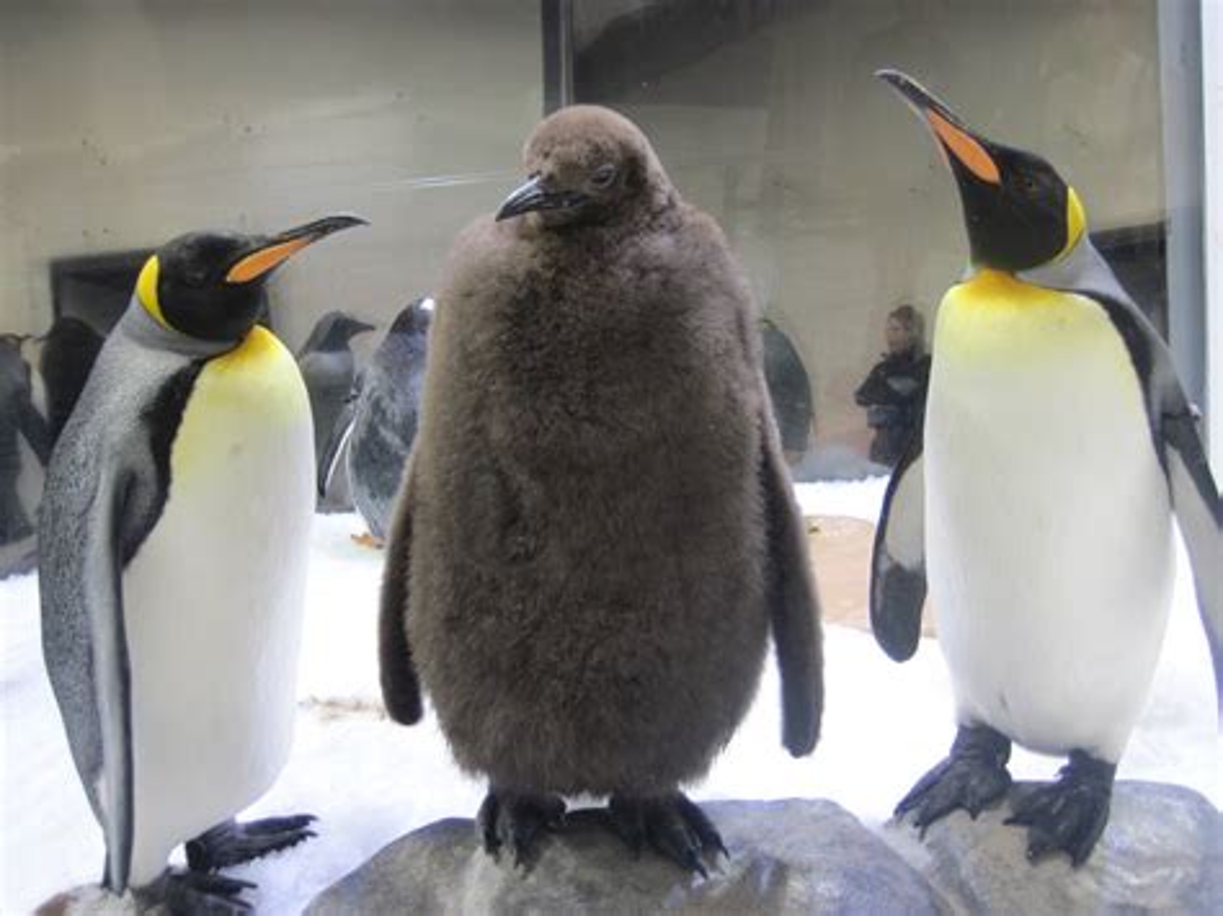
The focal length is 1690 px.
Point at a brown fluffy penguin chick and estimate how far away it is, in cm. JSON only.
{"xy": [597, 504], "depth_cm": 175.0}
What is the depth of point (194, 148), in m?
2.494
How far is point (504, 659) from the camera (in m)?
1.795
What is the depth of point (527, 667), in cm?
179.0
